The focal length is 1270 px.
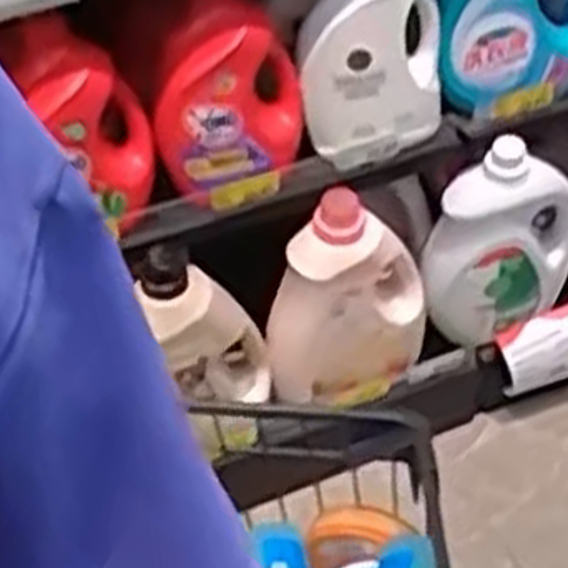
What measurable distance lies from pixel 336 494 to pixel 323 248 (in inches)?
26.36

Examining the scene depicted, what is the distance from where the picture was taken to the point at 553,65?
1.67 meters

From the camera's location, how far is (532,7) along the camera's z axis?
1640 mm

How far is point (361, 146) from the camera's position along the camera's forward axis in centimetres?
165.7

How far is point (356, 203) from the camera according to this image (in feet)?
5.36

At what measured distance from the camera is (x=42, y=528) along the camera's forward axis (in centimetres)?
39.2

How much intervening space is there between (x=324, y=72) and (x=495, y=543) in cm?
73.2

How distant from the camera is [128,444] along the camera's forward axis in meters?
0.38

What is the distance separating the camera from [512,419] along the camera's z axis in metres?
1.96

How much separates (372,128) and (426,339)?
389 mm

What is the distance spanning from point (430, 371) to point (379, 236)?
1.045ft

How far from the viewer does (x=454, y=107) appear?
171.8 centimetres

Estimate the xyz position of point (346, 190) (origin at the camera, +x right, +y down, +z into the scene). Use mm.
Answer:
(80, -120, 1619)

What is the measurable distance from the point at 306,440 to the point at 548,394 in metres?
1.05

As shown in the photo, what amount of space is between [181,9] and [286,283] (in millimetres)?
398

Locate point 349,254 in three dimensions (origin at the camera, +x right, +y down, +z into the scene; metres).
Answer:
(0.087, -0.038, 1.674)

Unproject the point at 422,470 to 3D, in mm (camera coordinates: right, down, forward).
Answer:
(104, 139, 953)

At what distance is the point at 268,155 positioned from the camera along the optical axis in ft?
5.31
